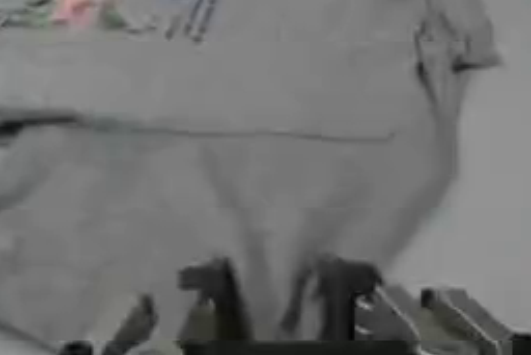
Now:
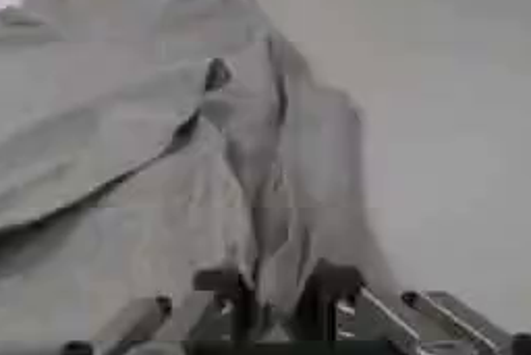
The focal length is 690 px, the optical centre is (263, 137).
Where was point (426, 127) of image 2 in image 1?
[499, 117]
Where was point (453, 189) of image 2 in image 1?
[525, 180]
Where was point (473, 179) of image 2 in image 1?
out of view
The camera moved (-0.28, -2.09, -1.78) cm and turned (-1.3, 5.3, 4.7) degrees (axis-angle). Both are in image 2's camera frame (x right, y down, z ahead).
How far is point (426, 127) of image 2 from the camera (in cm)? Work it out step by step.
Same point in image 1: (499, 117)
Lens distortion: small
Corrected for the turn = (499, 117) rotated by (1.3, -5.3, -4.7) degrees = (427, 86)
Shift in y = 86 − 127 = -41 px
Pixels from centre = 86 − 137 = -51 px
Depth = (focal length × move down − pixels from centre × move ahead) / shift = (690 × (-2.09) − (-51) × (-1.78)) / (-41) = (-1442.1 − 90.78) / (-41) = -1532.88 / (-41) = 37.4 cm
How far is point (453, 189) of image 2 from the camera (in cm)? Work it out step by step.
Same point in image 1: (525, 180)
Lens distortion: small
Corrected for the turn = (525, 180) rotated by (1.3, -5.3, -4.7) degrees = (456, 145)
Shift in y = 145 − 189 = -44 px
Pixels from centre = 145 − 137 = 8 px
Depth = (focal length × move down − pixels from centre × move ahead) / shift = (690 × (-2.09) − 8 × (-1.78)) / (-44) = (-1442.1 − (-14.24)) / (-44) = -1427.86 / (-44) = 32.5 cm
